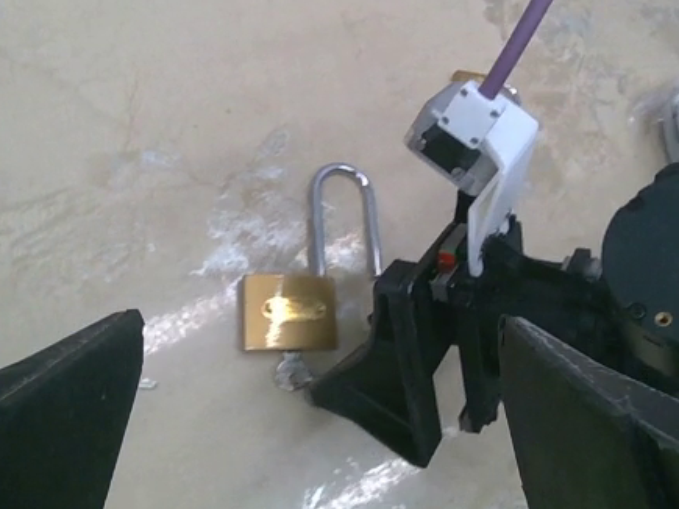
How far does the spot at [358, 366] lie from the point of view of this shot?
Looks like 29.4 centimeters.

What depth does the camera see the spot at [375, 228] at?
The depth is 41.3 centimeters.

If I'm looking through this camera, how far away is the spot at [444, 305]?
Somewhere near 26.9 centimeters.

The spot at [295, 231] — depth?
I'd say 39.5 centimeters.

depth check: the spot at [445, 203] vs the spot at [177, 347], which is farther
It would be the spot at [445, 203].

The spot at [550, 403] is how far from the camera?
11.1 centimeters, roughly.

